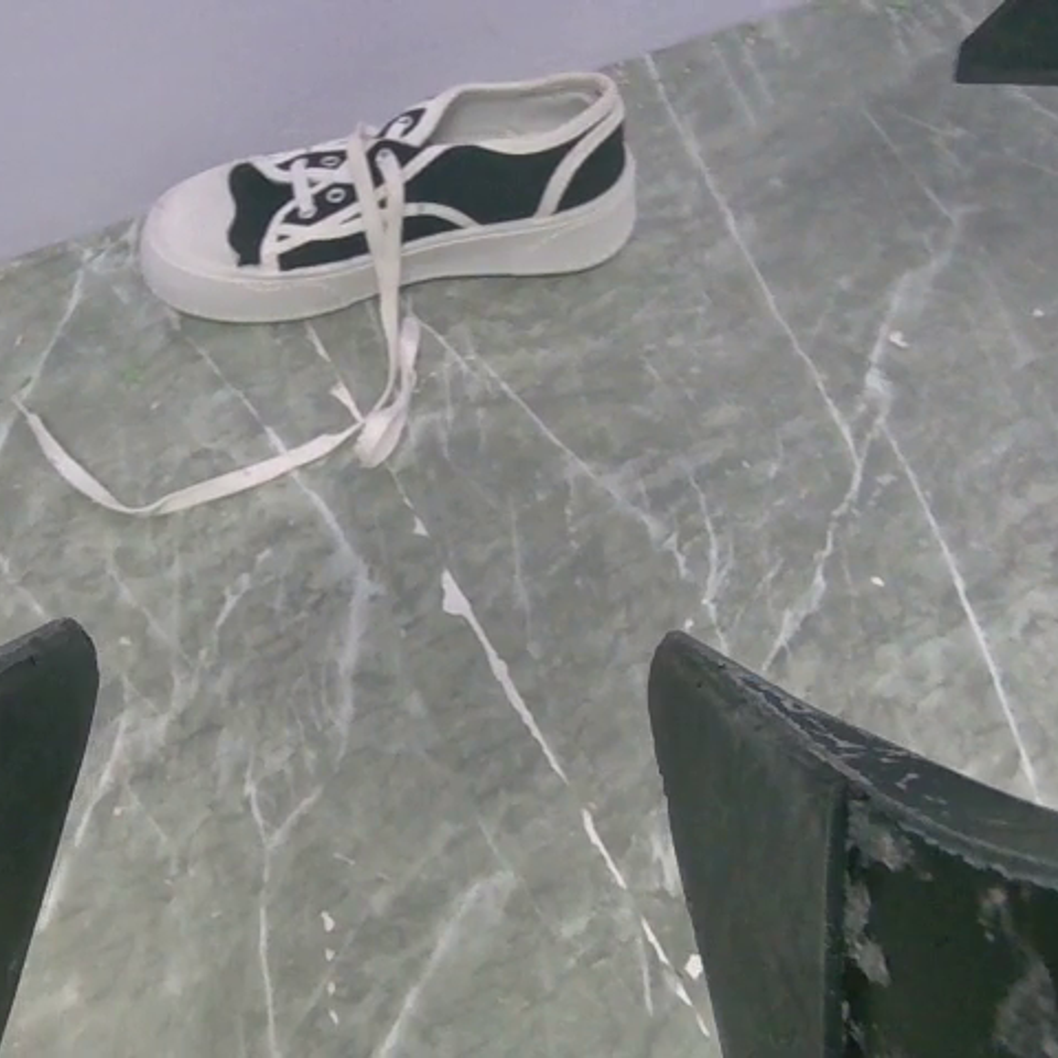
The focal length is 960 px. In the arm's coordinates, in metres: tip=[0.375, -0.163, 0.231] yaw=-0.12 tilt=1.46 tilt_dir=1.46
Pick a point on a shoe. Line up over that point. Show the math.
Shoe: pixel (483, 188)
Where the gripper would land: (408, 923)
Gap right in the picture ≈ 0.033 m
Gap up in the picture ≈ 0.305 m
Picture right, in the arm's axes = (cos(yaw), sin(yaw)) = (cos(-0.12), sin(-0.12)) = (0.993, -0.120)
Picture up, in the arm's axes = (-sin(yaw), cos(yaw)) = (0.120, 0.993)
Move = gap right × picture right + gap up × picture up = 0.033 × (0.993, -0.120) + 0.305 × (0.120, 0.993) = (0.069, 0.299) m
Goal = tip + move = (0.375, -0.163) + (0.069, 0.299) = (0.444, 0.136) m
Distance to move = √(0.069² + 0.299²) = 0.307 m
Lined up before the move (within 0.02 m)? 0.307 ≥ 0.02, so no
